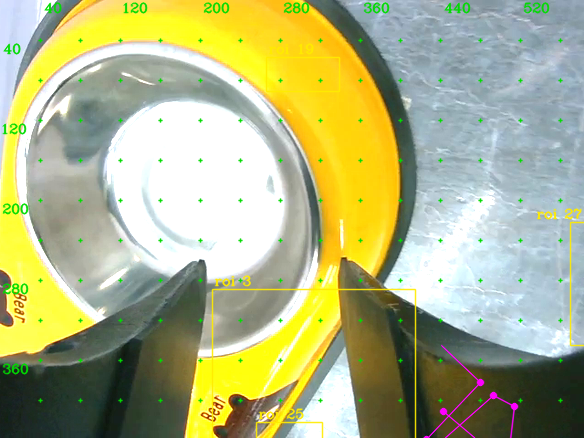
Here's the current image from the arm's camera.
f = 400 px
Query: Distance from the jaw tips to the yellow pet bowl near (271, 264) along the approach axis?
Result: Estimated 0.6 in.
